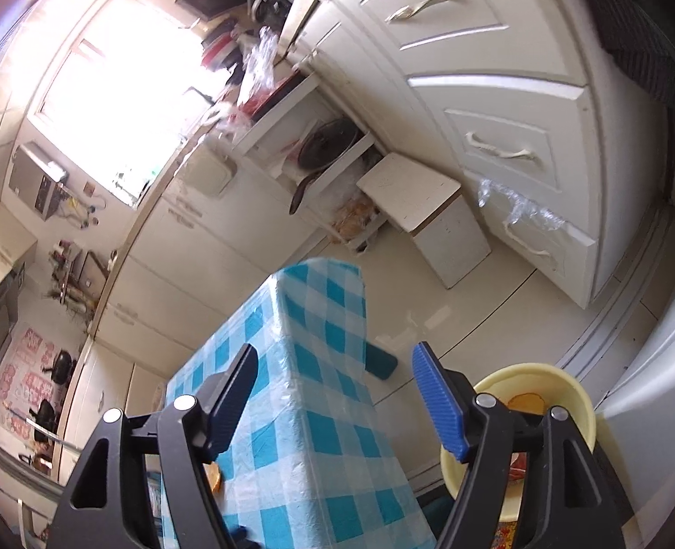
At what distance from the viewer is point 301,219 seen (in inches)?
46.81

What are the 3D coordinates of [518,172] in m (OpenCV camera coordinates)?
(0.270, -0.154, 0.319)

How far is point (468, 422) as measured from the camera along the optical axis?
67 mm

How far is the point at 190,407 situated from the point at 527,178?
1.447ft

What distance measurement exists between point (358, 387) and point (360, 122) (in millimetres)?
793

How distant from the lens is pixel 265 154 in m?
0.967

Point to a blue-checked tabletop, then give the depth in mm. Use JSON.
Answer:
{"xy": [335, 426], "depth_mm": 324}

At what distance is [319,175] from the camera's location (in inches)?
34.41

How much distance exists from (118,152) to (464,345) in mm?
2056

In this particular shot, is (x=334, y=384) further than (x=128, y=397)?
No

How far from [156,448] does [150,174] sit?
1.839 metres

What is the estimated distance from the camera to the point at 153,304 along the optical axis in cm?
120.9

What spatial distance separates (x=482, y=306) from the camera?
24.61 inches

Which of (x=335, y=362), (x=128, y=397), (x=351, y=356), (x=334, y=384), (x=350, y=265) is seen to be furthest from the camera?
(x=128, y=397)

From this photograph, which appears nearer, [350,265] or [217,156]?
[350,265]

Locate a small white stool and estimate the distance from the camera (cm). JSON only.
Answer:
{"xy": [428, 205], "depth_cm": 57.5}

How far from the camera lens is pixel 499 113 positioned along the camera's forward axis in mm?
253

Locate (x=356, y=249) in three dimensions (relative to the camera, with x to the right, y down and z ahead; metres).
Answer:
(0.072, -0.095, 1.048)

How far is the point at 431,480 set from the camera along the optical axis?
1.501 ft
